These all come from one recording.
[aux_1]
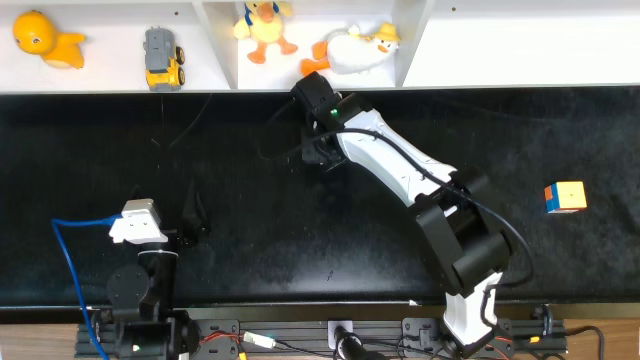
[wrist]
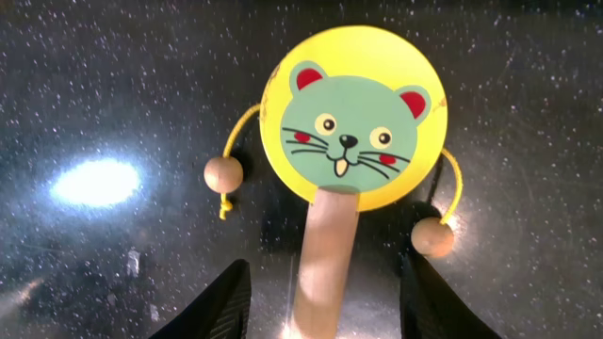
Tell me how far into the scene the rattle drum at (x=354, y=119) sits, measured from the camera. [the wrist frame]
8.1 centimetres

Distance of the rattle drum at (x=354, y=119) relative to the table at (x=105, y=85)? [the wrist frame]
8.3 centimetres

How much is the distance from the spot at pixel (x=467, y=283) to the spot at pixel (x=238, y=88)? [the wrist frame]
9.7 centimetres

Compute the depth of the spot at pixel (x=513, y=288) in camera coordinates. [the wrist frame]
9.9 centimetres

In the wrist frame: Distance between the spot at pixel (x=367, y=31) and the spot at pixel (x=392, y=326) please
9.7 centimetres

